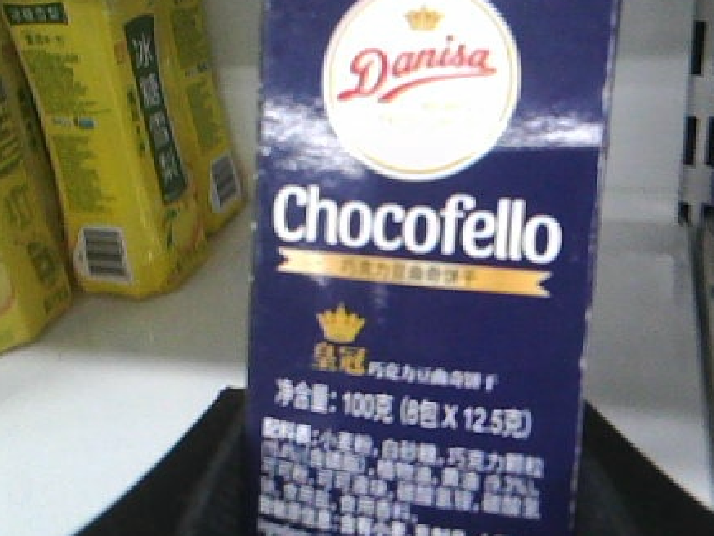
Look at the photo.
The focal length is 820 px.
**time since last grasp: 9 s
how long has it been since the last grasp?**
it's been 9 seconds since the last grasp.

**Determine whether the spot at (x=73, y=35) or the cookies at (x=417, y=300) is closer to the camera.**
The cookies at (x=417, y=300).

**Is distance camera to the spot at (x=480, y=219) smaller than 19 cm?**
Yes.

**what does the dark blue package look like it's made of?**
it looks like it's made of thin, glossy cardboard.

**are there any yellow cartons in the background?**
yes, there are some yellow cartons on the left.

**The spot at (x=27, y=90) further away than the spot at (x=402, y=480)?**
Yes.

**Find the depth of the spot at (x=704, y=100). Give it in cm. No need to be exact.**
40 cm.

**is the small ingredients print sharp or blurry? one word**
blurry

